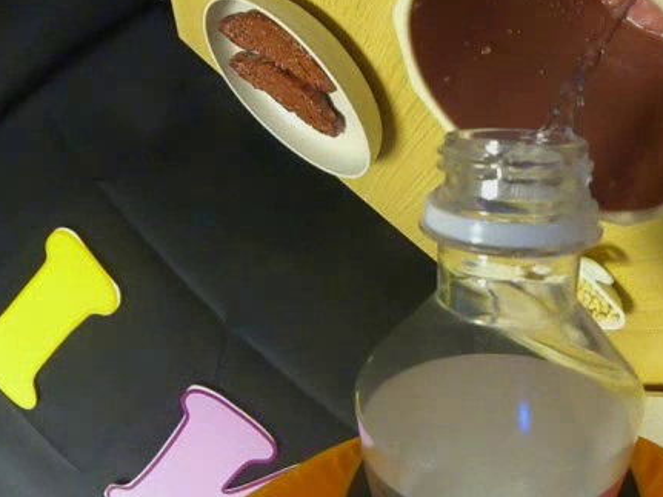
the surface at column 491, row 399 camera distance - 3 inches
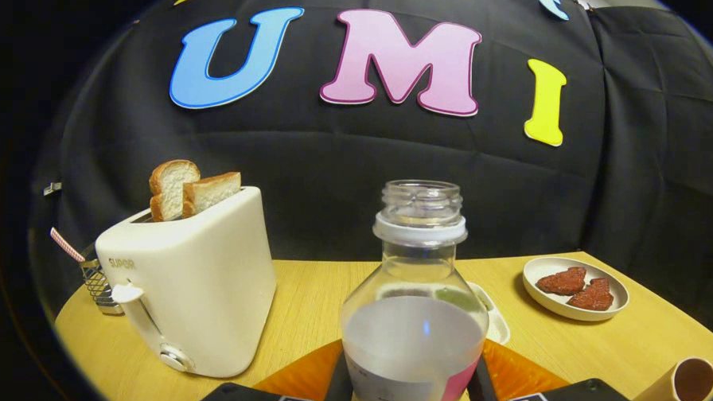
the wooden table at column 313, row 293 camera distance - 14 inches
